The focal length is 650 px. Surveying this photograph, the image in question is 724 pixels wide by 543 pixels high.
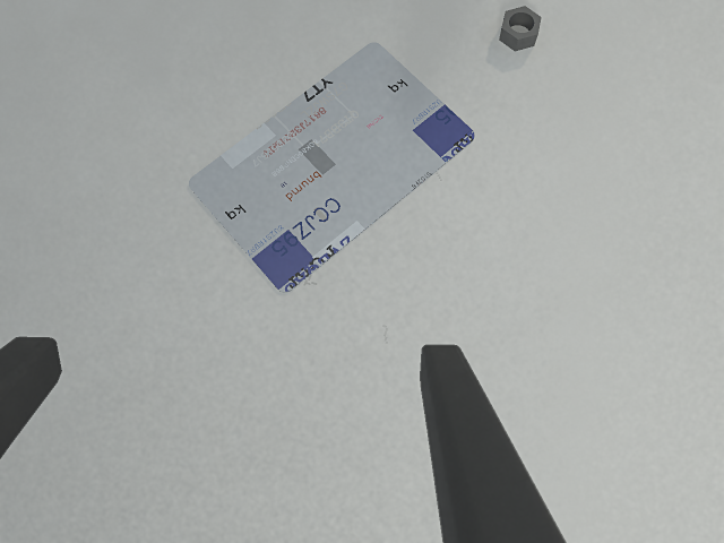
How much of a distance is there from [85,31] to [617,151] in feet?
0.650

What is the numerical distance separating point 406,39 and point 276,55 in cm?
4.8

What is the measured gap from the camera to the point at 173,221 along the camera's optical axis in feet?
0.717

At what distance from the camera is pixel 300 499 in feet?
0.618

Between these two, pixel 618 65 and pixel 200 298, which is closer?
pixel 200 298

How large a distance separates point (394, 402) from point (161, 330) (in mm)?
77

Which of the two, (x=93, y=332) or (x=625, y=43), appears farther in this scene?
(x=625, y=43)

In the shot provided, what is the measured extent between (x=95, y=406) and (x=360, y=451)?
82mm

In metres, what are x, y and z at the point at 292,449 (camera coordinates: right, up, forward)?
(-0.021, -0.053, 0.193)

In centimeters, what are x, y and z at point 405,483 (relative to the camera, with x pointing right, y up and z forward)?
(1.3, -6.1, 18.9)

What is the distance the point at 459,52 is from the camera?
0.771ft

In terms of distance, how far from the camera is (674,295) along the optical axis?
20.3cm

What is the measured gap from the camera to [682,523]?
182mm

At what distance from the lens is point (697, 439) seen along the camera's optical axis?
0.620ft

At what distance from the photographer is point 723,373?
195mm

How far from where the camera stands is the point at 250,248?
21.3cm

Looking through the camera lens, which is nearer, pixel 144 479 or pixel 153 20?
pixel 144 479

